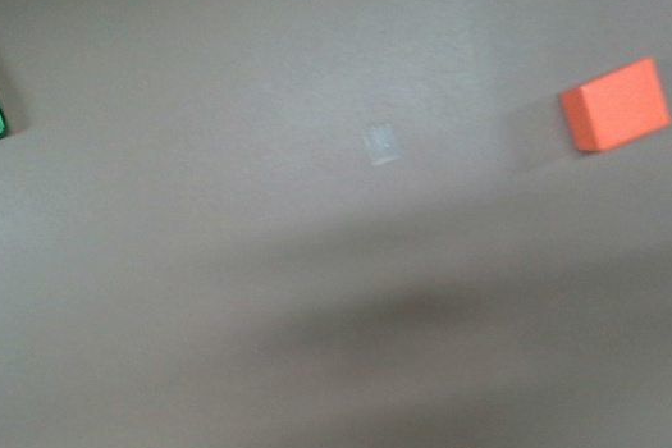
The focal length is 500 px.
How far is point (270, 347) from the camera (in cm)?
47.3
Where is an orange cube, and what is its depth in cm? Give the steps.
Location: (612, 109)
Edges: (603, 75), (629, 139)
Size in pixels = sqrt((629 - 603)^2 + (139 - 75)^2) = 69 px
True size: about 4.9 cm
Distance from the camera = focal length * true size / size in pixels = 500 * 4.9 / 69 = 35.5 cm
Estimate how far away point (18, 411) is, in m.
0.521
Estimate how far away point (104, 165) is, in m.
0.447
